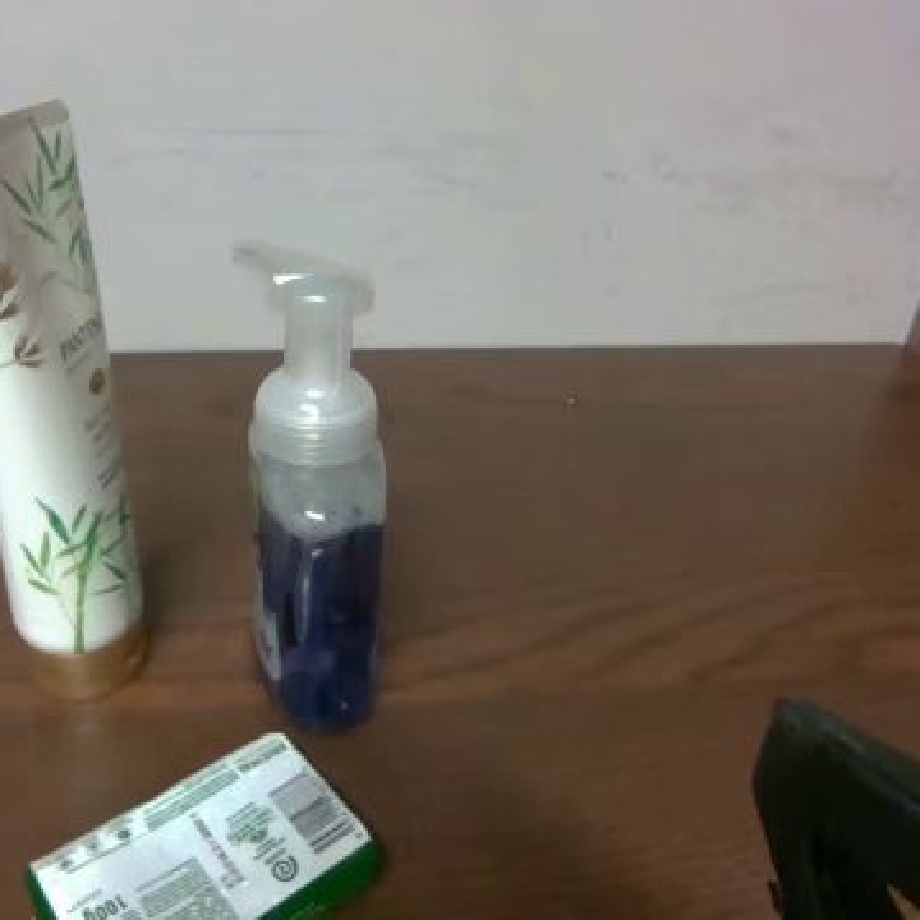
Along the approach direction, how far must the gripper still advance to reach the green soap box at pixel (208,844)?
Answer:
Looks like 3.9 in.
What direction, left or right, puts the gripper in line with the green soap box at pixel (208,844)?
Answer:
That's left.
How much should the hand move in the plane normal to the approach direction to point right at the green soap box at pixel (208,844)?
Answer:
You'd move 1.6 in to the left and 5.2 in down.
